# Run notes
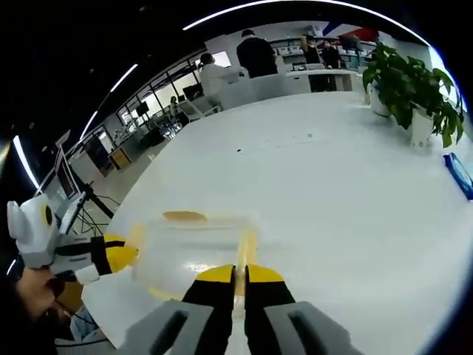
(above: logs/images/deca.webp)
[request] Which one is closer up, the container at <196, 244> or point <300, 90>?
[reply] The container at <196, 244>
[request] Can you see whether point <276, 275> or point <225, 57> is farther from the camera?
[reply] Point <225, 57>
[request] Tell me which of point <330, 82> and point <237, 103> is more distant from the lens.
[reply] Point <330, 82>
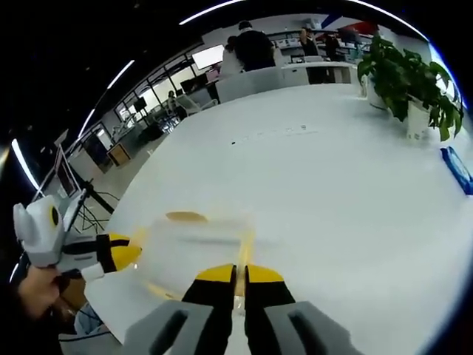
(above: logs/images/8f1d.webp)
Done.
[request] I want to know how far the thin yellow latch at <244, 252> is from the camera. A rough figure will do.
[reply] 0.2 metres
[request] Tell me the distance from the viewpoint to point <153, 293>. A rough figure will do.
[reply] 0.2 metres
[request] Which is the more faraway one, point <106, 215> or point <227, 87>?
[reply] Point <106, 215>
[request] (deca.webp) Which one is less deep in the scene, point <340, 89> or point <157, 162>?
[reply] Point <157, 162>
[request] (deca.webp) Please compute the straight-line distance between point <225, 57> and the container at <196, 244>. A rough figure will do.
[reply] 3.1 metres
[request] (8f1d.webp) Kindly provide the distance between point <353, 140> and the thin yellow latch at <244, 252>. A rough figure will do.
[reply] 0.3 metres
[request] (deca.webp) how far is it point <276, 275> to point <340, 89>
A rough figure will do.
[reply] 3.5 metres
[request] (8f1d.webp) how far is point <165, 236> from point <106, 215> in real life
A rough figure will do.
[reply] 2.8 metres
